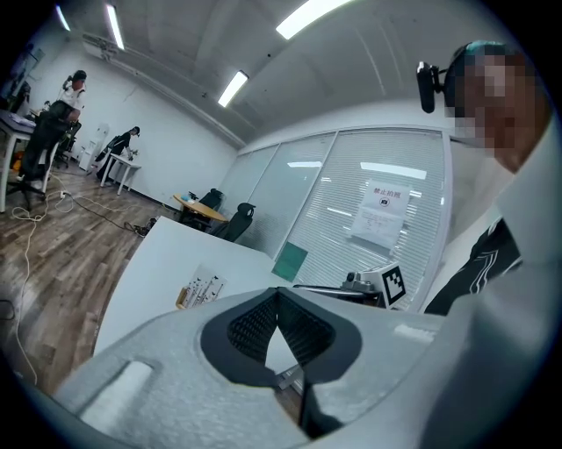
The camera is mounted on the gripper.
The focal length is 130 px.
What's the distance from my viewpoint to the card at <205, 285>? 0.30 meters
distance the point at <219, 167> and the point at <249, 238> 3.33 meters
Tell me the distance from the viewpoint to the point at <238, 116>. 2.81 meters
